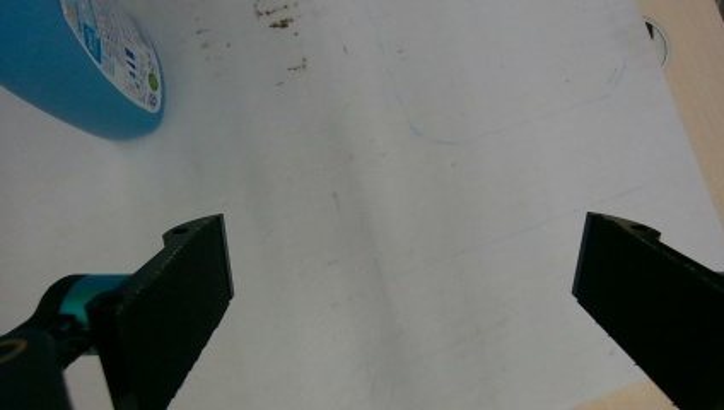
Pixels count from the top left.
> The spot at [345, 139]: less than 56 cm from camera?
Yep
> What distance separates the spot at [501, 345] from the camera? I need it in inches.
9.8
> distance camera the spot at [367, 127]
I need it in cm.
25.6
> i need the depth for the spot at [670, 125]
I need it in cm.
27.7
